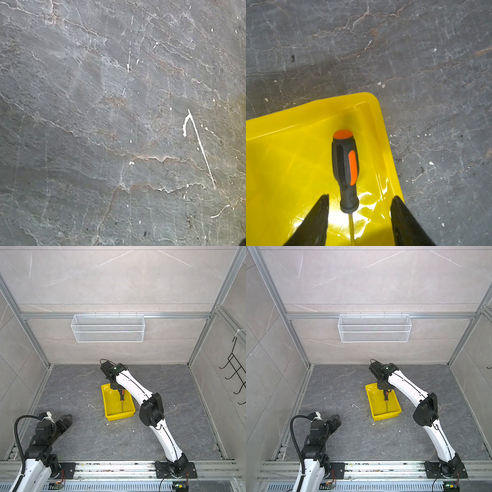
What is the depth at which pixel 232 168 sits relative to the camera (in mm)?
293

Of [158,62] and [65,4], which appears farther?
[158,62]

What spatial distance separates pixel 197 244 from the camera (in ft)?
0.776

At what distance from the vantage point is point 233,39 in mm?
351

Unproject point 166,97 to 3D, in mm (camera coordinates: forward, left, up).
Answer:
(244, -36, 21)

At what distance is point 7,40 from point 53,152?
0.066 meters

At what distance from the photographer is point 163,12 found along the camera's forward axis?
26.5 cm

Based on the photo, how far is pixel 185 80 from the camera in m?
0.269

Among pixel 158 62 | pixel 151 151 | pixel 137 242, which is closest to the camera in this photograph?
pixel 137 242

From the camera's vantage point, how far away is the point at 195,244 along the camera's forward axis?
23.6cm

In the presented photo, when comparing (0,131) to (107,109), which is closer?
(0,131)

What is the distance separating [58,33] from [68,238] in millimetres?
118

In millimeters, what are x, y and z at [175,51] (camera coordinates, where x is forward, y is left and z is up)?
(266, -48, 63)

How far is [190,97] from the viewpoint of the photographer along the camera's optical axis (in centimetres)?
26.8

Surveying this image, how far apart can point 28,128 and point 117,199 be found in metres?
0.074

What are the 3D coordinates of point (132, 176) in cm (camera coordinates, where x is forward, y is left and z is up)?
(20.3, -0.5, -3.4)

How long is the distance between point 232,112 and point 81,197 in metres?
0.206

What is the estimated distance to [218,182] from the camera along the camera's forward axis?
273 mm

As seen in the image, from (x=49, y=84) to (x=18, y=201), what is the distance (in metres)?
0.066

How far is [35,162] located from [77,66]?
6.6 centimetres

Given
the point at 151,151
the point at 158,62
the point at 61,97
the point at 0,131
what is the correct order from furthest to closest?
the point at 158,62 → the point at 151,151 → the point at 61,97 → the point at 0,131

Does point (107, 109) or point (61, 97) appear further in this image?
point (107, 109)

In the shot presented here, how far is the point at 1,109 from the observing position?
149 millimetres
